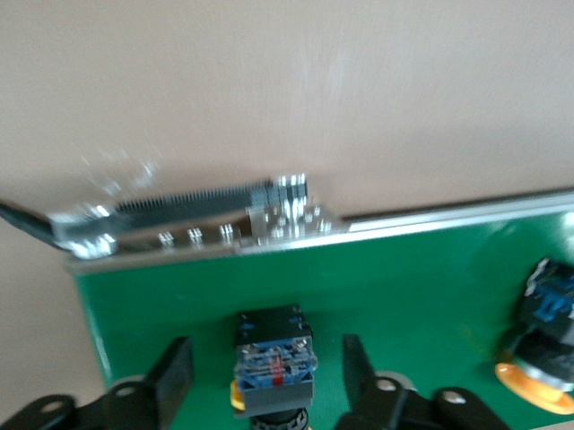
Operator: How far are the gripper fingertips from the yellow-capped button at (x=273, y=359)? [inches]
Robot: 0.3 inches.
